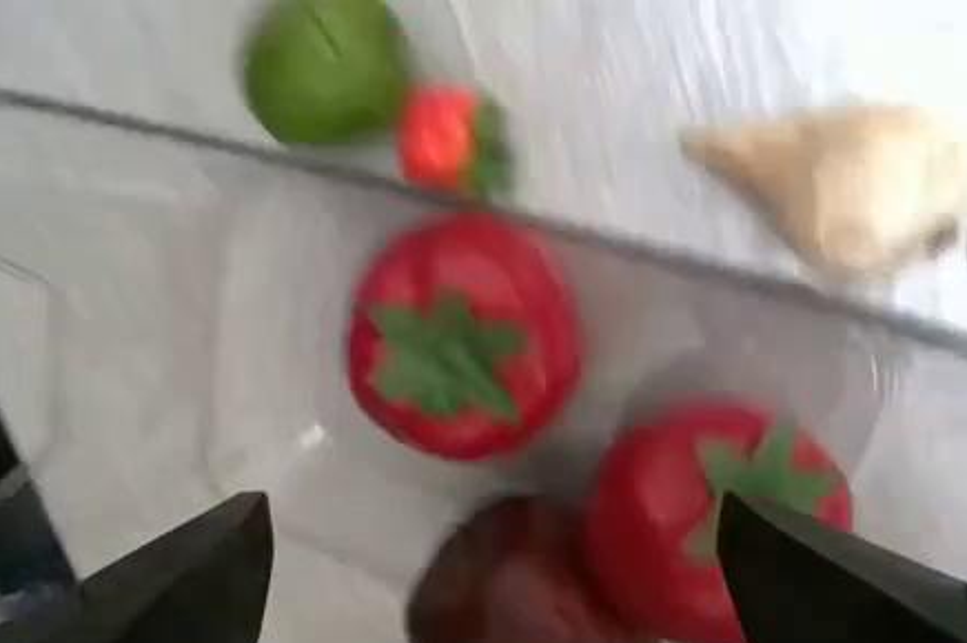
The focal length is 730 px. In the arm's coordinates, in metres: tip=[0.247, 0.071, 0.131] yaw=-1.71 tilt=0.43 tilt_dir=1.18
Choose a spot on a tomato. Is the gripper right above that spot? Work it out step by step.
Tomato: at (506, 366)
Spot straight below the gripper: (640, 369)
Error right in the image ~ -0.022 m
Error up in the image ~ 0.011 m
Image right, in the arm's axes = (cos(yaw), sin(yaw)) = (cos(-1.71), sin(-1.71)) = (-0.139, -0.990)
Image up, in the arm's axes = (-sin(yaw), cos(yaw)) = (0.990, -0.139)
Move = error right * image right + error up * image up = -0.022 * (-0.139, -0.990) + 0.011 * (0.990, -0.139) = (0.014, 0.020) m
New position = tip + move = (0.247, 0.071) + (0.014, 0.020) = (0.261, 0.091) m
Length of the move = sqrt(0.014**2 + 0.020**2) = 0.024 m
Lined up (within 0.02 m)? 0.024 >= 0.02, so no
